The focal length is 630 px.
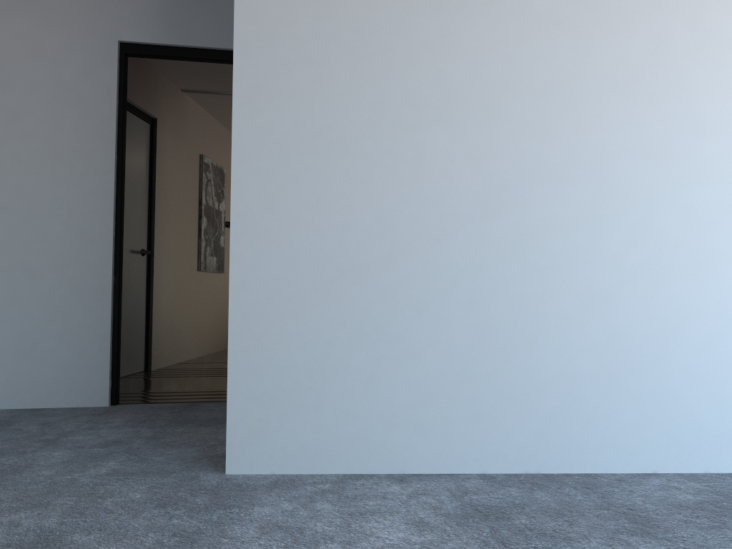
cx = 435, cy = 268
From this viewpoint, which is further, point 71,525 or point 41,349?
point 41,349

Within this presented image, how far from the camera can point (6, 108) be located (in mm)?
3499

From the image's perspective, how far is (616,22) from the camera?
2.34 meters

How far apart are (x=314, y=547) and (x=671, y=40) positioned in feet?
6.89

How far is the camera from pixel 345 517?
5.93 ft

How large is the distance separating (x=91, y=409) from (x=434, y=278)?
2.34 m

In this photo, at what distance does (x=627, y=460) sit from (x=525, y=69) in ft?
4.85

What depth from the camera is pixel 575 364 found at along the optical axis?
90.1 inches

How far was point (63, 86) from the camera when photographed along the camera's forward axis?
3.56 meters

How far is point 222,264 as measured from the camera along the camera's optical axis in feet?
22.7

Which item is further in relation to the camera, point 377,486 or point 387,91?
point 387,91

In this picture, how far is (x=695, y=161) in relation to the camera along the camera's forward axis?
233 centimetres

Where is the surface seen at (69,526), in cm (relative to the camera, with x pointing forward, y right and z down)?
(173, -101, 71)

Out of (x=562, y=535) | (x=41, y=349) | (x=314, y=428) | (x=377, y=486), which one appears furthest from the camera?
(x=41, y=349)

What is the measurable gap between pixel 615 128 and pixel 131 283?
158 inches

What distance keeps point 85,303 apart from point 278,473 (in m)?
1.99

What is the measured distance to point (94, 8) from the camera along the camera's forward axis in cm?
360

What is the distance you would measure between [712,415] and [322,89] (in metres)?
1.86

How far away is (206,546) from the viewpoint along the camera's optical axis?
1.60 meters

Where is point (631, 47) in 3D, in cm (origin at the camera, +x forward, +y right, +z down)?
(234, 73, -82)

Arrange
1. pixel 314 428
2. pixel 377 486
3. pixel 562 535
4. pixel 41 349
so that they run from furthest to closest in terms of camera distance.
pixel 41 349, pixel 314 428, pixel 377 486, pixel 562 535

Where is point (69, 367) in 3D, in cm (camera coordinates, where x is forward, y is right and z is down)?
(351, -204, 55)

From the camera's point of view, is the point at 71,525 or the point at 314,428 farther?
the point at 314,428
